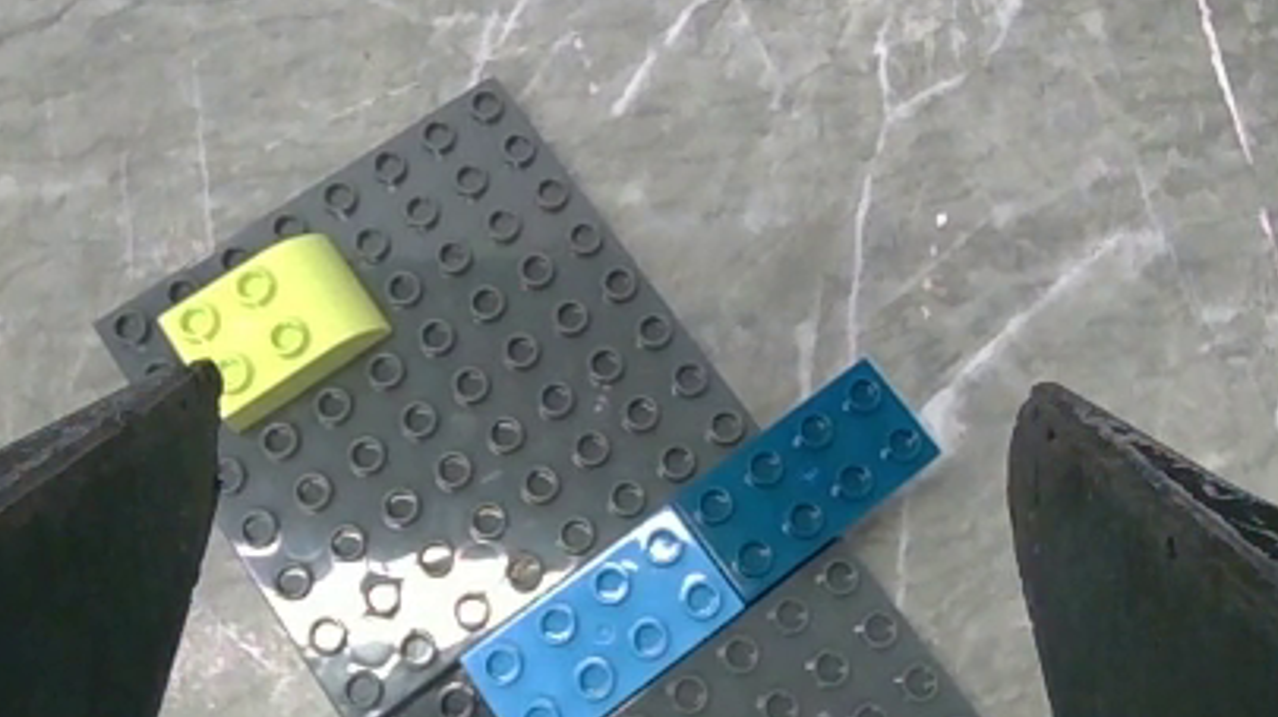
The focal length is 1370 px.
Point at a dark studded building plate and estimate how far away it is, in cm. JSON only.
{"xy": [525, 421], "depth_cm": 36.0}
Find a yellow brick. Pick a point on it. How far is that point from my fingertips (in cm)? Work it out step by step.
Where the fingertips would meet: at (609, 403), depth ≈ 14.9 cm
Yellow brick: at (282, 320), depth ≈ 34.0 cm
Ahead = object depth − fingertip depth = 34.0 − 14.9 = 19.1 cm
Right of the fingertips ≈ -8.9 cm
Down from the fingertips ≈ 0.2 cm
Total distance = √(ahead² + right² + down²) = √(19.1² + (-8.9)² + 0.2²) = 21.1 cm
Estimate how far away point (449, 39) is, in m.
0.42
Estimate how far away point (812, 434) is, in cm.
35.1
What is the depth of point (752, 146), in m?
0.41
